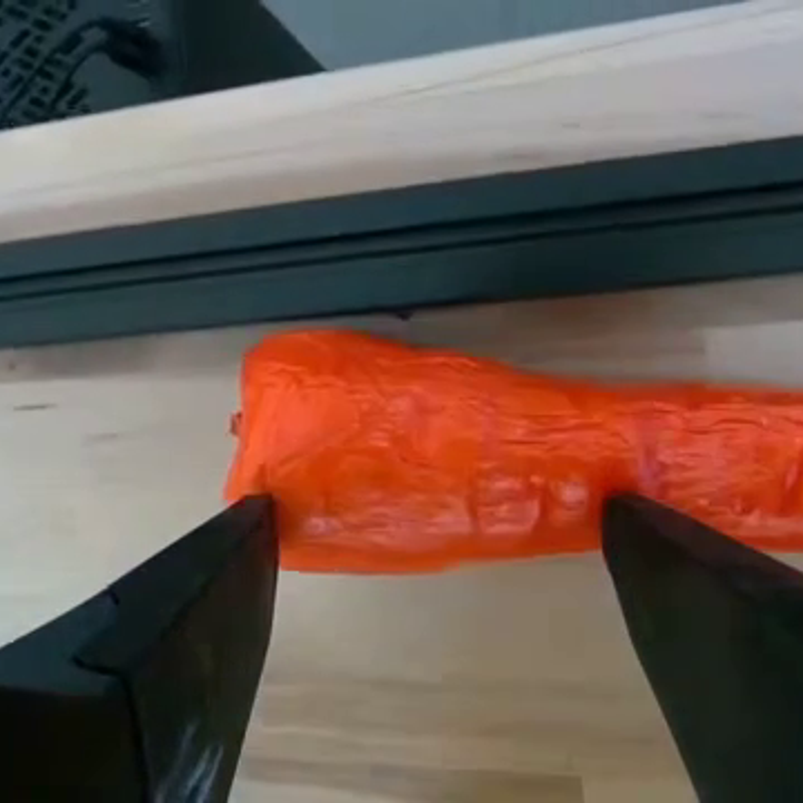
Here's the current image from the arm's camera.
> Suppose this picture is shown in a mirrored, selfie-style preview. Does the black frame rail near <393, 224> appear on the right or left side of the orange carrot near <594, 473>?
right
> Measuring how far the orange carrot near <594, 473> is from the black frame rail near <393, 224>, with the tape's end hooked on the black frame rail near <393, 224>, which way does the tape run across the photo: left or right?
right
